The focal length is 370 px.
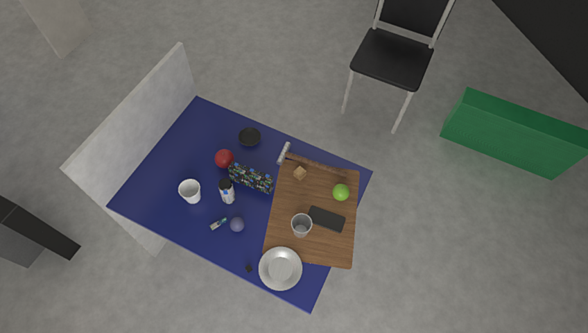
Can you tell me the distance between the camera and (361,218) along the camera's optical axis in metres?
2.24

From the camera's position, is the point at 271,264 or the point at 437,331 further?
the point at 437,331

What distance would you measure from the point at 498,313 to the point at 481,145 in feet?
3.44

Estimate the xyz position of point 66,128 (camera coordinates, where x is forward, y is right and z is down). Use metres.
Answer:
(2.489, -1.544, -0.256)

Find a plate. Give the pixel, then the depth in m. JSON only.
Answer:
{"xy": [280, 268], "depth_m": 1.367}

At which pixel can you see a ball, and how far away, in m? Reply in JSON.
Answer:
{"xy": [237, 224], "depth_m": 1.395}

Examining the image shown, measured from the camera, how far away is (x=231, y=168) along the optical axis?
57.66 inches

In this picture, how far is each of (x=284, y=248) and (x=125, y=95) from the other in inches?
75.20

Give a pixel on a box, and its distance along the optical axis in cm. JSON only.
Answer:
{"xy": [251, 177], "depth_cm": 145.2}

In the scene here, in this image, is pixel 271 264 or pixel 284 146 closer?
pixel 271 264

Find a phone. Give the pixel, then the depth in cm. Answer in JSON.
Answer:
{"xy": [326, 219], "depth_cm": 146.6}

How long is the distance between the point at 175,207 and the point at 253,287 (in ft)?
2.56

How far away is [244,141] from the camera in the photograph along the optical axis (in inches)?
64.63

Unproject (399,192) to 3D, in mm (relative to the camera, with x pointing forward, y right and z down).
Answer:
(2339, 673, 166)

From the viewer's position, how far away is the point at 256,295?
2001 mm

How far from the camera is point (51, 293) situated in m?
1.97

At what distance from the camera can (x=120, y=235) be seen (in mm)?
2138

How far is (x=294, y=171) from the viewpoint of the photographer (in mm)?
1536

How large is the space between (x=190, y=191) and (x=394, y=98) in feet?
5.89

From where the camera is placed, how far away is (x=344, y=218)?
147.1 cm

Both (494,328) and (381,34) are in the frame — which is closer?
(494,328)
